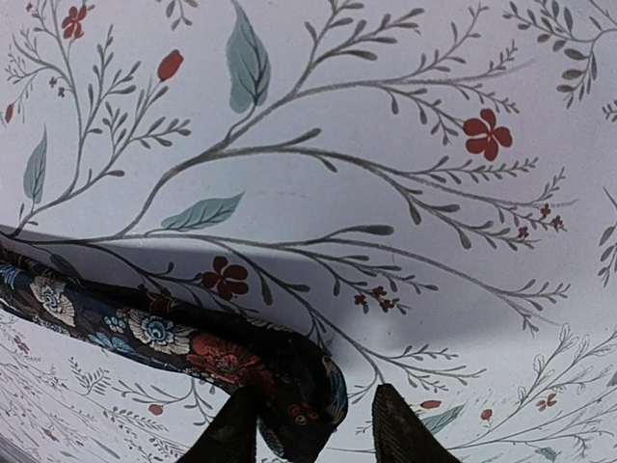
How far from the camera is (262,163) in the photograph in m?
0.089

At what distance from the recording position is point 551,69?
70 millimetres

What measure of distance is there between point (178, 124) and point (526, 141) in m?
0.101

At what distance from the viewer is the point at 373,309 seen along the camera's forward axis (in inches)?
3.98

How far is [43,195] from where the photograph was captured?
3.98 inches

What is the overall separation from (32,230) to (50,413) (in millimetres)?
164

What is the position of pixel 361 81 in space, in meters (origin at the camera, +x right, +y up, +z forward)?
(0.013, 0.038, 0.079)

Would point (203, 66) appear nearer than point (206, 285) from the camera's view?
Yes

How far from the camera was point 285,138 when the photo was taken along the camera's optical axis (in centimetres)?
8.6

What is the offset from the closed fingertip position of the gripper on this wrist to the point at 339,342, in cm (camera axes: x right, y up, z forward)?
(0.9, 1.4, 1.4)

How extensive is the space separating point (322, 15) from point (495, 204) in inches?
2.80

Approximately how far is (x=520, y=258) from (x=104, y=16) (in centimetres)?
15.6

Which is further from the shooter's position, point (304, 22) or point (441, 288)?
point (441, 288)

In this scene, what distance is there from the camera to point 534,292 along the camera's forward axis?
0.094m

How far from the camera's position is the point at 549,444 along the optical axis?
0.123 m

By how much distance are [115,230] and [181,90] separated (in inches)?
2.13

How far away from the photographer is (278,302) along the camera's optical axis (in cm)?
10.4

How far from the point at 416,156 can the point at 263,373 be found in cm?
7.4

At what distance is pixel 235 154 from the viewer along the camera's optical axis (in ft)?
0.293

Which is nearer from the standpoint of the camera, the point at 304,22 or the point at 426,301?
the point at 304,22

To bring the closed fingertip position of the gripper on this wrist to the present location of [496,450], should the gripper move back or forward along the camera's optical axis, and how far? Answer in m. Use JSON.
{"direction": "forward", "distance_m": 0.032}

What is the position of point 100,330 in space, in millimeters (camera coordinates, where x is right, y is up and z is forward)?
(-76, -37, 99)

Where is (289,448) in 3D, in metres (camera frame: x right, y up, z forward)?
(-0.006, -0.067, 0.085)

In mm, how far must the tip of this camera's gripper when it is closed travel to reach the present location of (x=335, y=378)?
9

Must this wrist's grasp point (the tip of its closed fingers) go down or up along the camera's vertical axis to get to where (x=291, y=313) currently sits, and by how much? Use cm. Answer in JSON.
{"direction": "up", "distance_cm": 2.5}
